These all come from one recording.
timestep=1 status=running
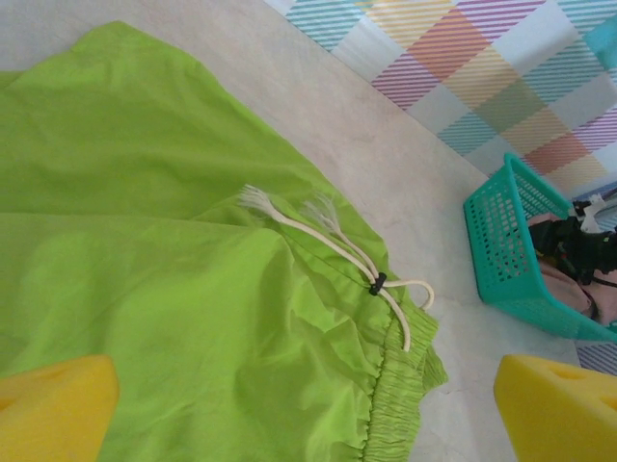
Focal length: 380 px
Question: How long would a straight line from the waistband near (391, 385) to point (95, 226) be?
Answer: 26 centimetres

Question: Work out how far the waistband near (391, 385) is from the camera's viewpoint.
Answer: 33 centimetres

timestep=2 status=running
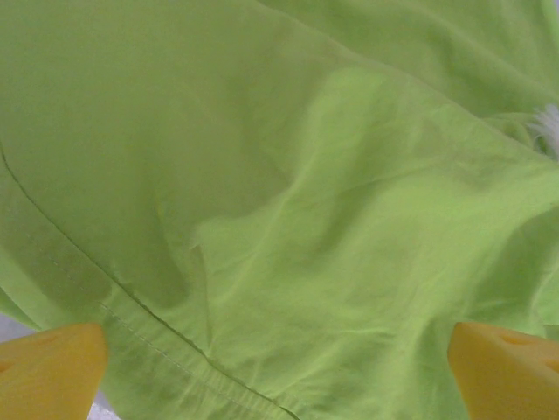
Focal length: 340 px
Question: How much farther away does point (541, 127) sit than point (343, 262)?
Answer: 4 centimetres

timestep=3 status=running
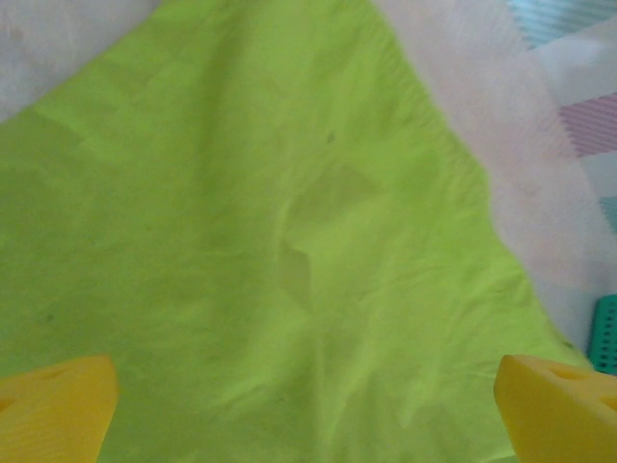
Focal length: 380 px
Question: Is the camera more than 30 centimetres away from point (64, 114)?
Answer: no

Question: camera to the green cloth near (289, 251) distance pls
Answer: 19 centimetres

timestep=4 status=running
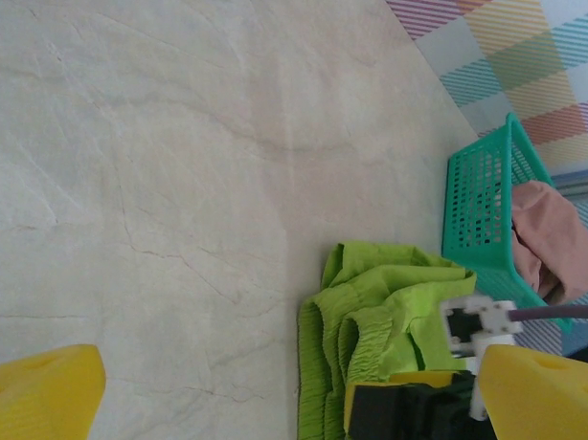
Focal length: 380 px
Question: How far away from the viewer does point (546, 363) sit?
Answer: 8 centimetres

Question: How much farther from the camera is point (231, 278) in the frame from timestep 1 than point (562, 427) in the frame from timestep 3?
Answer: 19 centimetres

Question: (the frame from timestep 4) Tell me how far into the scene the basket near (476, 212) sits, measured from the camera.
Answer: 54 centimetres

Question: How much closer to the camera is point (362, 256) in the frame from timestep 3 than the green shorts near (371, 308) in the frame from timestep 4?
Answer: 11 centimetres

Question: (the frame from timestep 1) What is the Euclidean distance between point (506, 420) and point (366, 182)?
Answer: 44 centimetres

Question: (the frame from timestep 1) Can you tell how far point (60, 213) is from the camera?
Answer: 26 centimetres

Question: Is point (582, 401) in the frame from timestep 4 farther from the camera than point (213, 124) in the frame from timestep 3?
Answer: no

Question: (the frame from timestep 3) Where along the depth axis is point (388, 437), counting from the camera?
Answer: 24 centimetres

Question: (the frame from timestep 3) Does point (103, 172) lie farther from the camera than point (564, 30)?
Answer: no

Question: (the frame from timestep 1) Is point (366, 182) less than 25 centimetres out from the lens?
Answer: no

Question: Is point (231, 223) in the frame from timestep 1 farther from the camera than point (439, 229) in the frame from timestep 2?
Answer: yes

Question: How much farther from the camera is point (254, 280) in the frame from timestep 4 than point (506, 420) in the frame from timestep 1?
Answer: 22 centimetres

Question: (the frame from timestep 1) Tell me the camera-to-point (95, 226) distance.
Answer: 23 centimetres

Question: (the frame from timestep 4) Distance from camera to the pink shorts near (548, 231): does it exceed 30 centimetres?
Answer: yes

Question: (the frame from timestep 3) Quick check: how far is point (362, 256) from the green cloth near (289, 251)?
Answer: 5 centimetres

